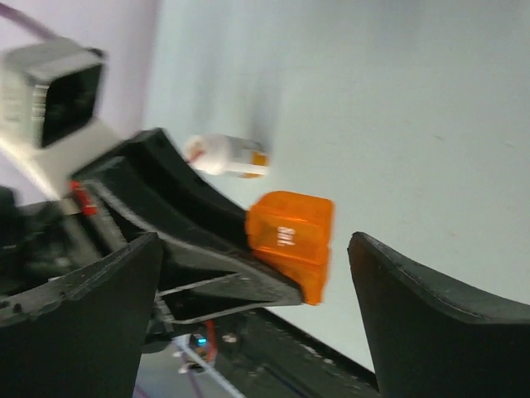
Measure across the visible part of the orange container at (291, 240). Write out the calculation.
Physical size ≈ 4.1 cm
Opposite edges: (248, 243), (330, 250)
Size in pixels = √((330 − 248)² + (250 − 243)²) = 82 px
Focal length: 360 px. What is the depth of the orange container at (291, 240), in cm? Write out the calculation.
Distance = focal length × physical size / size in pixels = 360 × 4.1 / 82 = 18.0 cm
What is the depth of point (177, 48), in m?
0.63
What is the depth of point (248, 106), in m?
0.50
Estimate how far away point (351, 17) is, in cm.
39.1
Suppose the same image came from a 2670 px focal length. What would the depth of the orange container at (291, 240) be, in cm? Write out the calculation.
Distance = focal length × physical size / size in pixels = 2670 × 4.1 / 82 = 133.5 cm
